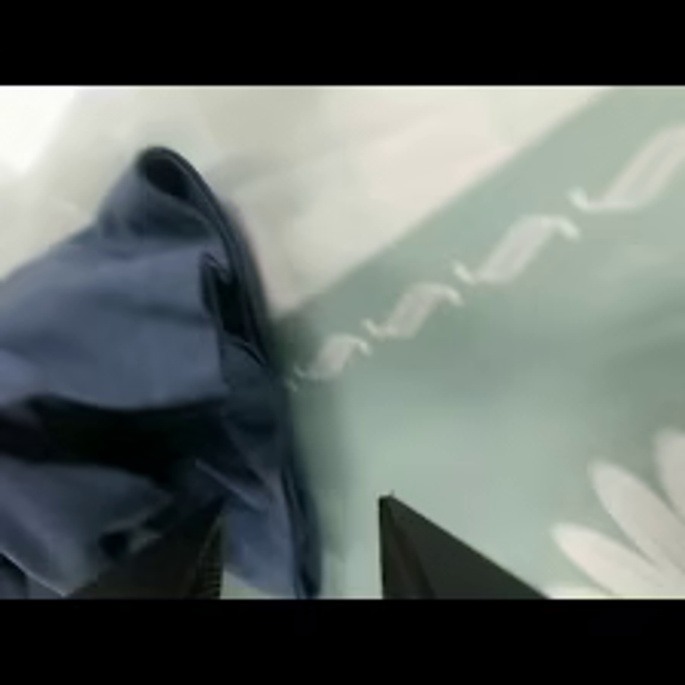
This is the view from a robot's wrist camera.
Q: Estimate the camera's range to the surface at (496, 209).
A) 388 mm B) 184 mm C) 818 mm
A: B) 184 mm
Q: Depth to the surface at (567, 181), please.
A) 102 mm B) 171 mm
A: B) 171 mm
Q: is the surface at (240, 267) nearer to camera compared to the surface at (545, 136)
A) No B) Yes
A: A) No
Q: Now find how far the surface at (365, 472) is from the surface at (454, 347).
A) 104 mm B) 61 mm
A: B) 61 mm
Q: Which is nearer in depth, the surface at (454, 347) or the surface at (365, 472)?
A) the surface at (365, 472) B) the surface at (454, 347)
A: B) the surface at (454, 347)
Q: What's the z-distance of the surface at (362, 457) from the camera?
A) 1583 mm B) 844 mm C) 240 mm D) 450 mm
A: C) 240 mm
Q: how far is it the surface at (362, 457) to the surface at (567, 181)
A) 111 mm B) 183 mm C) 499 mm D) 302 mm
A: A) 111 mm
